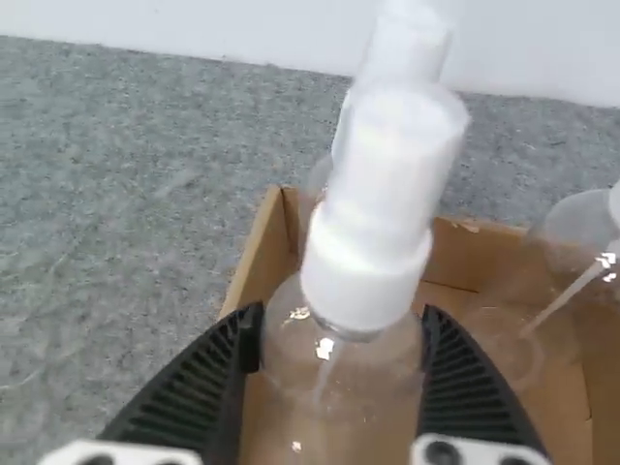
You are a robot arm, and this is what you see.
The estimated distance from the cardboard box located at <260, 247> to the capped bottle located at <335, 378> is 9.1 cm.
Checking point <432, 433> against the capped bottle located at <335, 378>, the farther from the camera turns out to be the capped bottle located at <335, 378>.
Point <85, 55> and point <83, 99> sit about 5.3 cm from each other.
